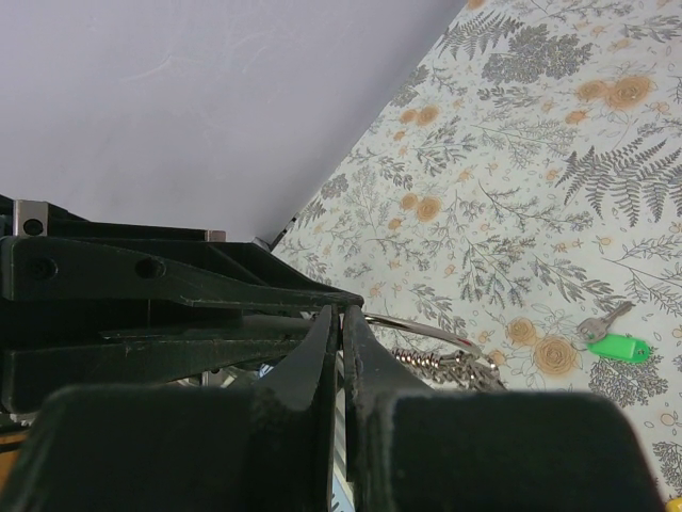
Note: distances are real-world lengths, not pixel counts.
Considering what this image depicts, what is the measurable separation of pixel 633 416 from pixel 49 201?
0.800 metres

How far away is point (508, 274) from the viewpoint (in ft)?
1.533

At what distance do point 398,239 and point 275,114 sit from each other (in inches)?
13.14

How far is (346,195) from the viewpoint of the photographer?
0.716m

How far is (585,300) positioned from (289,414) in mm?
437

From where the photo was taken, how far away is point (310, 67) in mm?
724

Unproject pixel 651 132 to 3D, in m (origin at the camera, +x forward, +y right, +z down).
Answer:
(0.431, 0.321, -0.134)

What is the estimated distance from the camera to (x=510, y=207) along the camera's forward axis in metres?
0.502

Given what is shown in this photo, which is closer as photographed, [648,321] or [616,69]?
[648,321]

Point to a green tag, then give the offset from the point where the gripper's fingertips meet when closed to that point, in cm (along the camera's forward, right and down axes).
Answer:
(618,347), offset (21.9, 24.5, 5.8)

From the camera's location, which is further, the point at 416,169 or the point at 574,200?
the point at 416,169

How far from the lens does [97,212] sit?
688 millimetres

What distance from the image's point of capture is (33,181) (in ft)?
2.050

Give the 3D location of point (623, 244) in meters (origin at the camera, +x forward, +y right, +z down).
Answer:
(0.403, 0.273, -0.016)

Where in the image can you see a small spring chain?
[439, 364]

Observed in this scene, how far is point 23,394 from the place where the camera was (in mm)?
133

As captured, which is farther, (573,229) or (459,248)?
(459,248)

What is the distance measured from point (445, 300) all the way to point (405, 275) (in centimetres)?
7.5

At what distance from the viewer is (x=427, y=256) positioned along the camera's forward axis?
0.551 meters

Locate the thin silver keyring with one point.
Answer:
(426,324)
